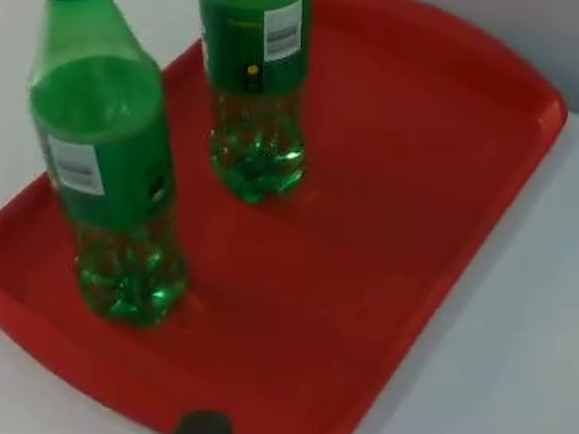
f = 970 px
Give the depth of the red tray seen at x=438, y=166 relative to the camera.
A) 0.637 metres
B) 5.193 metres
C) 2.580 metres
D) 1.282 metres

A

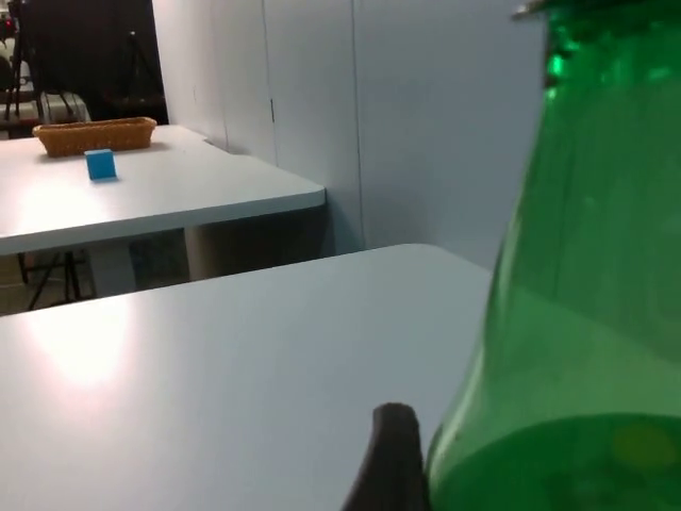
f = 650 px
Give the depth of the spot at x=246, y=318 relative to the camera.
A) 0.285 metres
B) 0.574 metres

B

